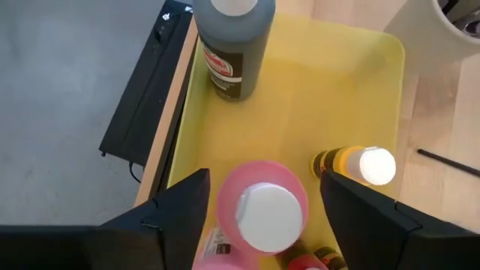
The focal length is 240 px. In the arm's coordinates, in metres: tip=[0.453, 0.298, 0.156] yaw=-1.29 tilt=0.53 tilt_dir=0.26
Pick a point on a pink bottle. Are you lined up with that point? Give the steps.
Pink bottle: at (259, 214)
Spot straight below the gripper: (264, 179)
Gap right in the picture: about -0.003 m
Gap up in the picture: about -0.014 m
Picture right, in the arm's axes = (cos(yaw), sin(yaw)) = (cos(-1.29), sin(-1.29)) = (0.277, -0.961)
Picture up, in the arm's axes = (-sin(yaw), cos(yaw)) = (0.961, 0.277)
Move = gap right * picture right + gap up * picture up = -0.003 * (0.277, -0.961) + (-0.014) * (0.961, 0.277) = (-0.014, -0.001) m
Goal = tip + move = (0.453, 0.298) + (-0.014, -0.001) = (0.439, 0.297) m
Distance to move = sqrt((-0.014)^2 + (-0.001)^2) = 0.014 m
Lined up (within 0.02 m)? 0.014 < 0.02, so yes
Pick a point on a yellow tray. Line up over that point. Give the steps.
Yellow tray: at (322, 98)
Spot straight below the gripper: (264, 179)
Gap right in the picture: about 0.083 m
Gap up in the picture: about 0.093 m
Picture right, in the arm's axes = (cos(yaw), sin(yaw)) = (cos(-1.29), sin(-1.29)) = (0.277, -0.961)
Picture up, in the arm's axes = (-sin(yaw), cos(yaw)) = (0.961, 0.277)
Move = gap right * picture right + gap up * picture up = 0.083 * (0.277, -0.961) + 0.093 * (0.961, 0.277) = (0.112, -0.054) m
Goal = tip + move = (0.453, 0.298) + (0.112, -0.054) = (0.565, 0.244) m
Distance to move = sqrt(0.112^2 + (-0.054)^2) = 0.124 m
Lined up already (within 0.02 m)? 0.124 >= 0.02, so no
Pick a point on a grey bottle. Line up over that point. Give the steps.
Grey bottle: at (233, 40)
Spot straight below the gripper: (264, 179)
Gap right in the picture: about -0.015 m
Gap up in the picture: about 0.080 m
Picture right, in the arm's axes = (cos(yaw), sin(yaw)) = (cos(-1.29), sin(-1.29)) = (0.277, -0.961)
Picture up, in the arm's axes = (-sin(yaw), cos(yaw)) = (0.961, 0.277)
Move = gap right * picture right + gap up * picture up = -0.015 * (0.277, -0.961) + 0.080 * (0.961, 0.277) = (0.073, 0.037) m
Goal = tip + move = (0.453, 0.298) + (0.073, 0.037) = (0.526, 0.335) m
Distance to move = sqrt(0.073^2 + 0.037^2) = 0.082 m
Lined up already (within 0.02 m)? 0.082 >= 0.02, so no
